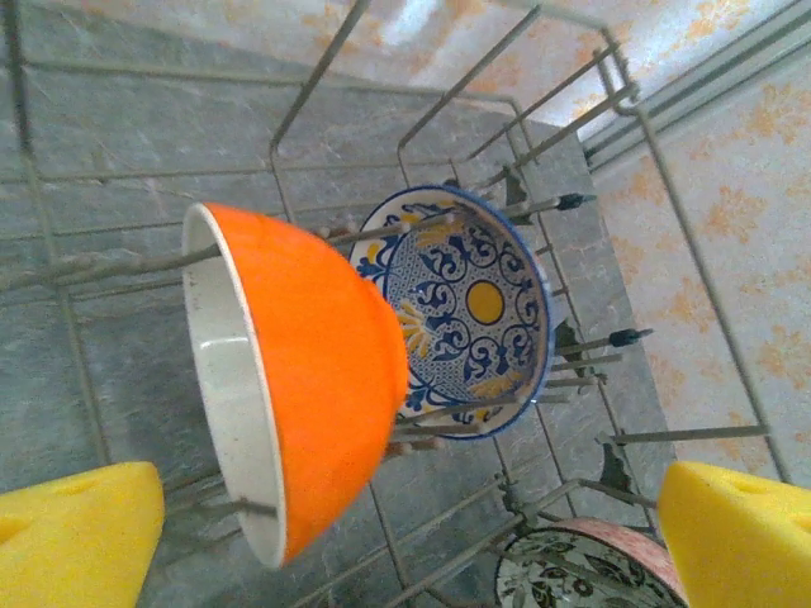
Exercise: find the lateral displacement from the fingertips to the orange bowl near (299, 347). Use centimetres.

From here, 2.8 cm to the left.

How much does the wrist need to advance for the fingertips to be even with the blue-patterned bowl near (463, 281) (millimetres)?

Something like 183 mm.

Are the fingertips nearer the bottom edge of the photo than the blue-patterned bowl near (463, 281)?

Yes.

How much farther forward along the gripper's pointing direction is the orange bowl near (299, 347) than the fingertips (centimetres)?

About 3.9 cm along the axis.

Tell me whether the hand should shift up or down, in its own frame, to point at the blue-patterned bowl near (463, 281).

The gripper should go down.

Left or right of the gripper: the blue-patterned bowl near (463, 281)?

Right, as far as I can tell.

